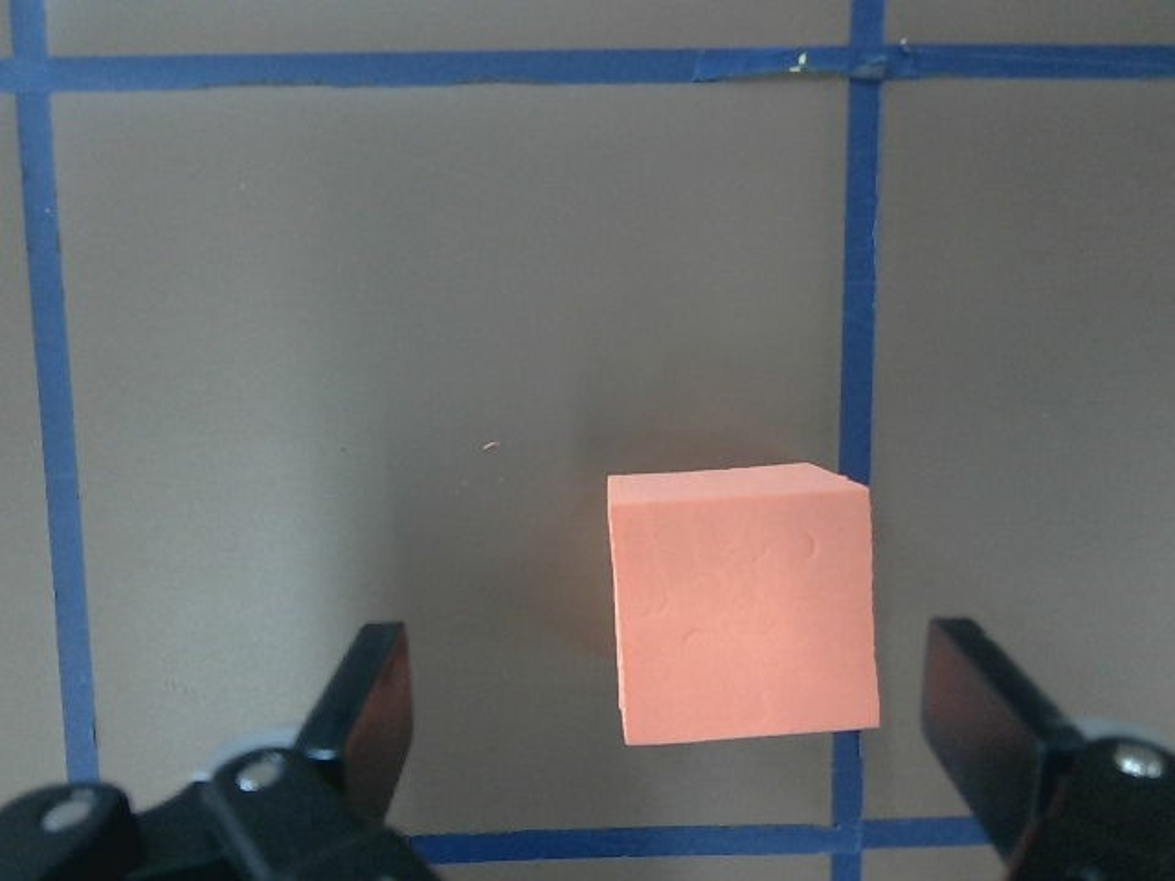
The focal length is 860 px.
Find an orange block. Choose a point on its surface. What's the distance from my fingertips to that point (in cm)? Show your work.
Where the fingertips would meet: at (664, 646), depth: about 15.9 cm
Orange block: at (740, 564), depth: about 20.3 cm
Ahead = object depth - fingertip depth = 20.3 - 15.9 = 4.4 cm
Right of the fingertips: about 2.1 cm
Down from the fingertips: about -0.9 cm
Total distance = sqrt(ahead^2 + right^2 + down^2) = sqrt(4.4^2 + 2.1^2 + (-0.9)^2) = 5.0 cm
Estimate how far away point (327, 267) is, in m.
0.255
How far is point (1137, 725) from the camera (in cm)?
27.1
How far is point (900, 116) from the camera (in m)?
0.254
